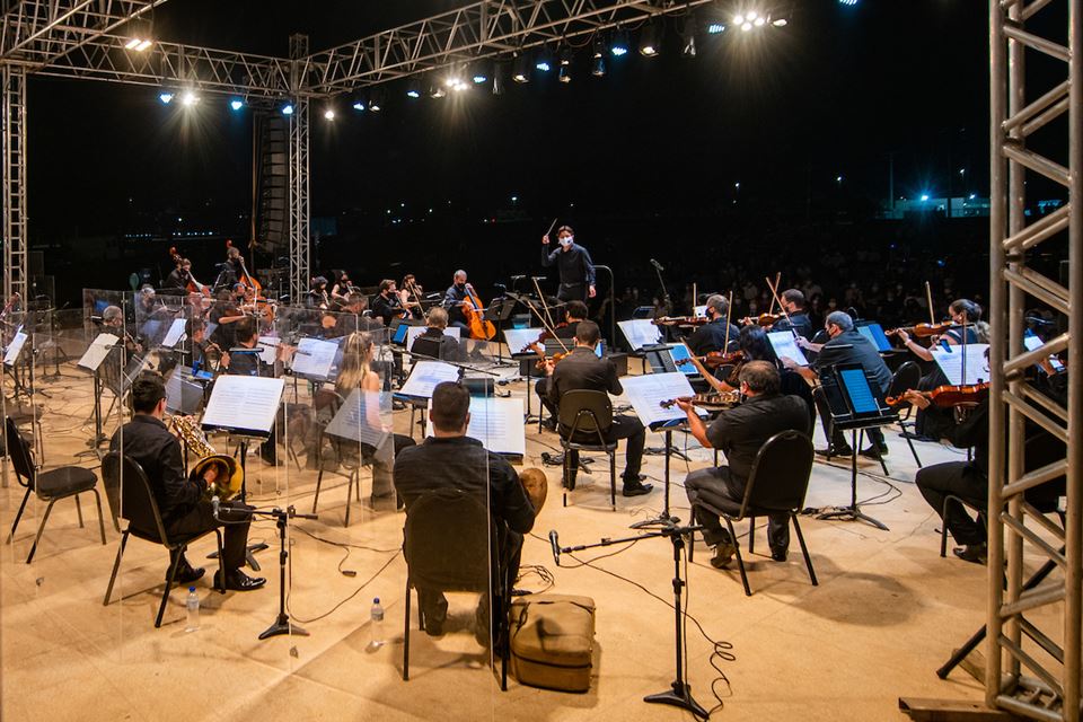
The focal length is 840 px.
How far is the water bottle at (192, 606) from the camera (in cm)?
464.5
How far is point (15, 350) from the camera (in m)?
7.846
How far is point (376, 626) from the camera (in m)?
4.227
